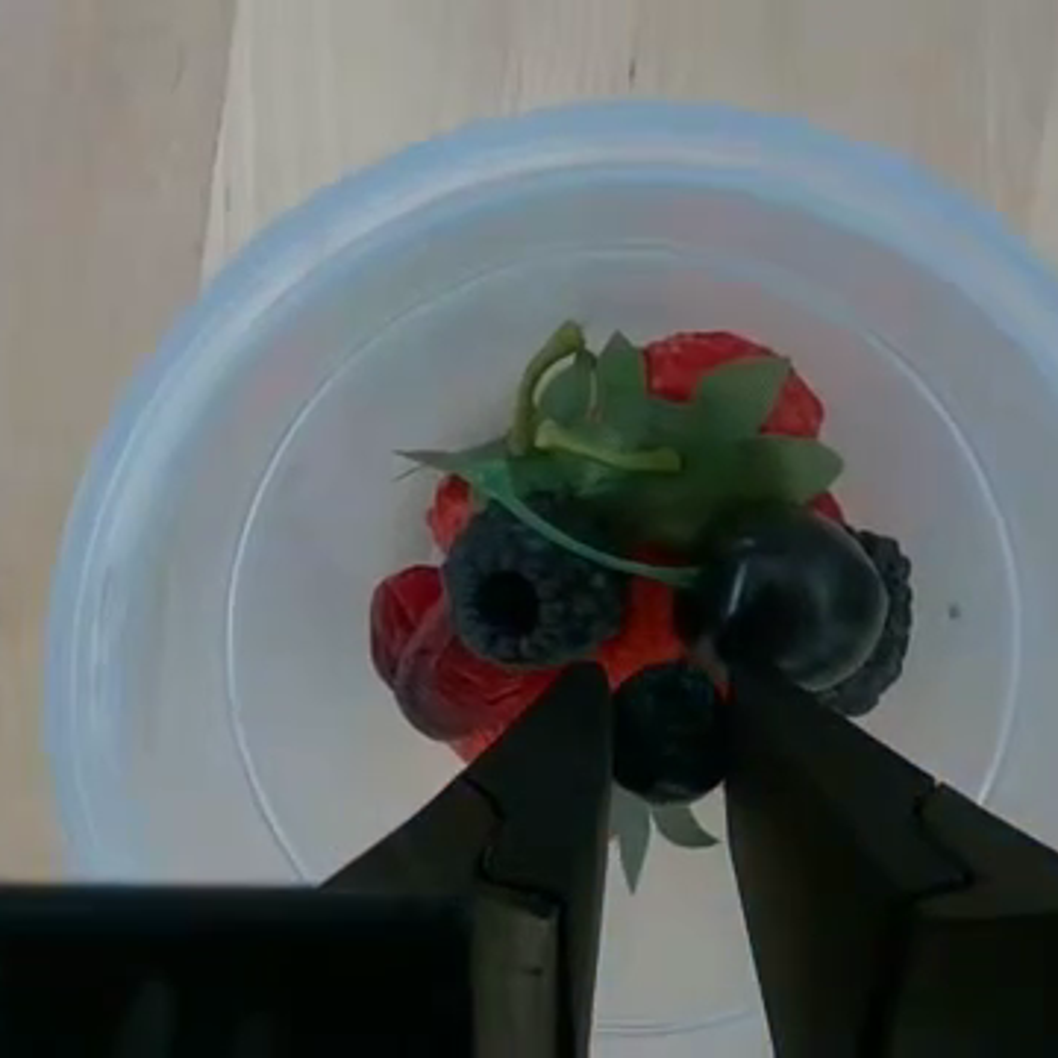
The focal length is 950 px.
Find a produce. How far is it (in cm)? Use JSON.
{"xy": [633, 559], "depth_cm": 11.6}
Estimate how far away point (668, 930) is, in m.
0.178
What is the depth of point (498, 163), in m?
0.086
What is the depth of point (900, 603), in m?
0.126
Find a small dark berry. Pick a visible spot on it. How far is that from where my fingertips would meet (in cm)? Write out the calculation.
Where the fingertips would meet: at (670, 707), depth ≈ 11.0 cm
Small dark berry: at (668, 730), depth ≈ 10.1 cm
Forward = object depth − fingertip depth = 10.1 − 11.0 = -0.9 cm
Right of the fingertips ≈ -0.1 cm
Down from the fingertips ≈ 0.1 cm
Total distance = √(forward² + right² + down²) = √((-0.9)² + (-0.1)² + 0.1²) = 0.9 cm
